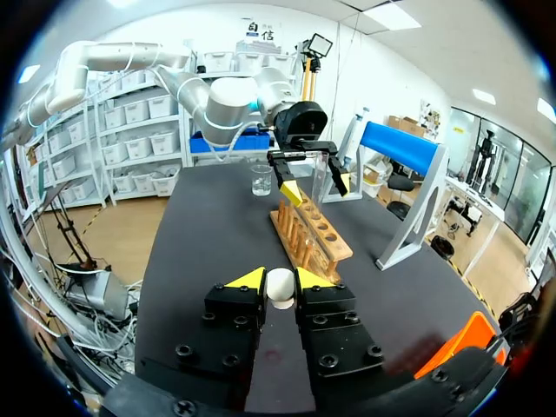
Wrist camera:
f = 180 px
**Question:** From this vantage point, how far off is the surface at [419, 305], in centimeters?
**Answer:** The depth is 24.0 centimeters.

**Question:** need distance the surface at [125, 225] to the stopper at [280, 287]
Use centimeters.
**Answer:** Roughly 211.8 centimeters.

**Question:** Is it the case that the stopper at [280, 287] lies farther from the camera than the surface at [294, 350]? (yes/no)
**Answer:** No

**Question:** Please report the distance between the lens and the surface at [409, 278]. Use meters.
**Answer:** About 0.303 meters.

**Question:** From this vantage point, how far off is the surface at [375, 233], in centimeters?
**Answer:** It's roughly 43.9 centimeters from the lens.

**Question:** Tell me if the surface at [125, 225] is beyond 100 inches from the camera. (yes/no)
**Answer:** No

